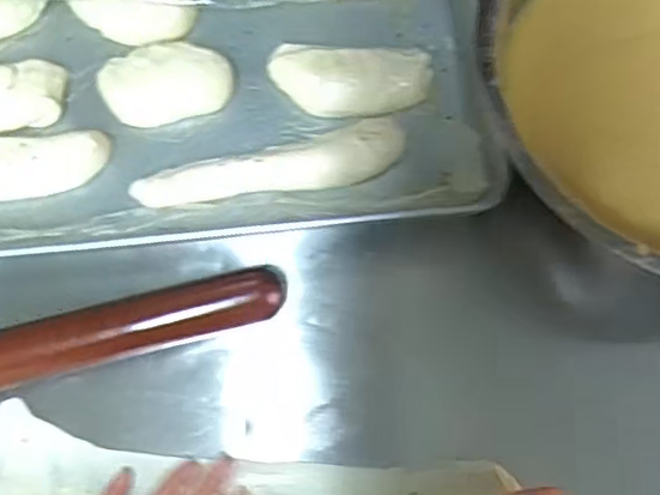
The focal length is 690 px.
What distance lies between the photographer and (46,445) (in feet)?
1.56

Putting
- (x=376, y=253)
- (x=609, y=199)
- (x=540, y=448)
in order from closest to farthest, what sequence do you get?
(x=609, y=199), (x=540, y=448), (x=376, y=253)

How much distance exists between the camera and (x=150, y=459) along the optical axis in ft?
1.55

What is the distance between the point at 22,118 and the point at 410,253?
0.45 m

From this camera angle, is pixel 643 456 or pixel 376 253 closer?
pixel 643 456

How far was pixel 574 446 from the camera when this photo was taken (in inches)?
25.64

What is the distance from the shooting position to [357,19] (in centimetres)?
59.1

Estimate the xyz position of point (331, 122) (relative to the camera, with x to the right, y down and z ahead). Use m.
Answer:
(0.001, -0.099, 0.550)

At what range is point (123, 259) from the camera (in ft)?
1.79

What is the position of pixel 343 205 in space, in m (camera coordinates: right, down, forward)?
(0.010, -0.031, 0.511)

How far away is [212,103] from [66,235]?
0.497 ft

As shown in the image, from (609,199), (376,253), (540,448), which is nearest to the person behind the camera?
(609,199)

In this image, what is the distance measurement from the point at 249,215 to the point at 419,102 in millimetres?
160

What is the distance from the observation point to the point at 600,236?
1.400ft

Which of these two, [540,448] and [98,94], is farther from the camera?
[540,448]

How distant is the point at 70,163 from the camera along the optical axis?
52.8cm

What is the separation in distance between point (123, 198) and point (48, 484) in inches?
8.26

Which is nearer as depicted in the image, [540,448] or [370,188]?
[370,188]

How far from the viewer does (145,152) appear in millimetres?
547

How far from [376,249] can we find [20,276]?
435 mm

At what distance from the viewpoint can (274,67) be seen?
0.55 metres

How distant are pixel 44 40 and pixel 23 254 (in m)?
0.20

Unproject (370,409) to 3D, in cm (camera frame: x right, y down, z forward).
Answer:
(5.1, 20.4, 87.5)
